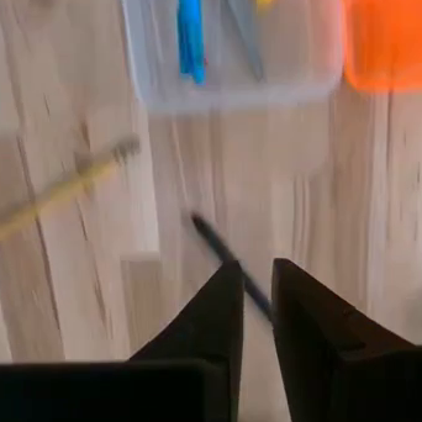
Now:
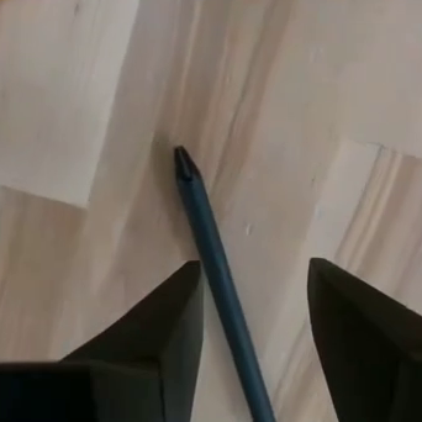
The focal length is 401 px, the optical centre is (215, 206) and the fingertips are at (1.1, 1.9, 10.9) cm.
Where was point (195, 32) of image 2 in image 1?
[181, 161]
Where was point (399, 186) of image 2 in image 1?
[313, 192]
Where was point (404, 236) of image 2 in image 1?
[327, 215]
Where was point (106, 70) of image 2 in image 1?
[148, 194]
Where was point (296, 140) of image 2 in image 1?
[249, 189]
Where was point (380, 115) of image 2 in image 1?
[287, 161]
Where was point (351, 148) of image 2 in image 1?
[278, 187]
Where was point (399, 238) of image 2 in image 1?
[324, 218]
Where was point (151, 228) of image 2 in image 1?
[193, 257]
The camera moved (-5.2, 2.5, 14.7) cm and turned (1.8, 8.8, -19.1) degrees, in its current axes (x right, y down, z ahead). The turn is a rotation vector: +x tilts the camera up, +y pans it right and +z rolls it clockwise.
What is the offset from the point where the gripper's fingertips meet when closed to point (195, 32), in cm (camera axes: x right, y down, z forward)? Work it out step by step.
Match in image 1: (181, 161)
Lens distortion: small
Corrected for the turn = (181, 161) rotated by (-1.8, -8.8, 19.1) degrees = (134, 154)
Parallax in y = 154 − 32 = 122 px
Pixels from centre = 154 − 206 = -52 px
Depth = (focal length × move down − pixels from centre × move ahead) / parallax = (401 × 2.5 − (-52) × 14.7) / 122 = (1002.5 − (-764.4)) / 122 = 1766.9 / 122 = 14.5 cm
Right of the camera = (x − centre x) × depth / focal length = (195 − 215) × 14.5 / 401 = -0.7 cm
Down from the camera = (y − centre y) × depth / focal length = (32 − 206) × 14.5 / 401 = -6.3 cm
Offset = (right, down, depth) − fingertips = (-0.7, -6.3, 14.5) − (1.1, 1.9, 10.9) = (-1.8, -8.2, 3.6) cm
Between the fingers? no
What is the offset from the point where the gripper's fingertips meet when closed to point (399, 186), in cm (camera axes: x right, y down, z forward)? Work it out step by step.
Match in image 1: (313, 192)
Lens distortion: small
Corrected for the turn = (313, 192) rotated by (-1.8, -8.8, 19.1) degrees = (248, 227)
Parallax in x = 248 − 399 = -151 px
Pixels from centre = 248 − 215 = 33 px
Depth = (focal length × move right − pixels from centre × move ahead) / parallax = (401 × (-5.2) − 33 × 14.7) / (-151) = (-2085.2 − 485.1) / (-151) = -2570.3 / (-151) = 17.0 cm
Right of the camera = (x − centre x) × depth / focal length = (399 − 215) × 17.0 / 401 = 7.8 cm
Down from the camera = (y − centre y) × depth / focal length = (186 − 206) × 17.0 / 401 = -0.8 cm
Offset = (right, down, depth) − fingertips = (7.8, -0.8, 17.0) − (1.1, 1.9, 10.9) = (6.7, -2.7, 6.1) cm
Between the fingers? no
